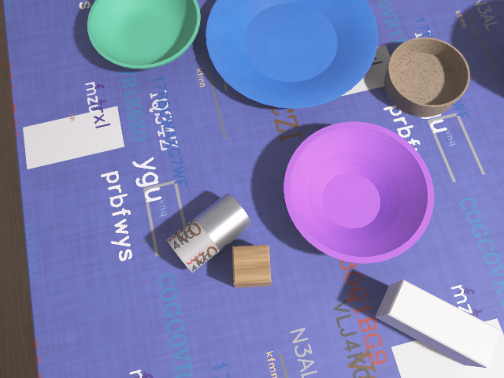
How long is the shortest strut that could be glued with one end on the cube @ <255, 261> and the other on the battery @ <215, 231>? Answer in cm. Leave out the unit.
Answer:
0.6
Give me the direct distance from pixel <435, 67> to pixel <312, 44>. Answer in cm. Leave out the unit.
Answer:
11.6
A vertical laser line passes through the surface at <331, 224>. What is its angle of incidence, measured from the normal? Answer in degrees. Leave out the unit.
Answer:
44
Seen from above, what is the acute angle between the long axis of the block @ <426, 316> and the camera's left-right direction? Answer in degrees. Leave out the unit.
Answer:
29
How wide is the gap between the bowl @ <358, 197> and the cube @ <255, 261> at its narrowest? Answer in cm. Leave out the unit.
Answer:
2.5
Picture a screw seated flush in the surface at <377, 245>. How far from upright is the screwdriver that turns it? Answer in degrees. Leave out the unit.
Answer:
46
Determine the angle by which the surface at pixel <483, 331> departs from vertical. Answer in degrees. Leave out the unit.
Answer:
90
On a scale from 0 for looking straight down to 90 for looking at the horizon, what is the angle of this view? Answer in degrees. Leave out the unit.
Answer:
19
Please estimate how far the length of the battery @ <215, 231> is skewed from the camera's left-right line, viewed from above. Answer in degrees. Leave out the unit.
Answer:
39
